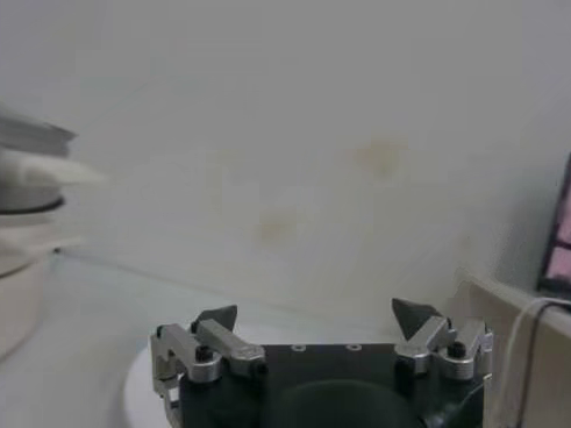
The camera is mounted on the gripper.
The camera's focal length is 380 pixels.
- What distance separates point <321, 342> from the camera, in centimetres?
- It's about 61 centimetres away.
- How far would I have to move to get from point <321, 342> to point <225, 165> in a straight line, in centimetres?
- It's about 34 centimetres.
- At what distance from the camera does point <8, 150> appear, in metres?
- Point <8, 150> sits about 0.30 metres away.
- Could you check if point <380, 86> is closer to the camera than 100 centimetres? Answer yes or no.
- Yes
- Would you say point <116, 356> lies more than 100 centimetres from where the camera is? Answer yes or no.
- No
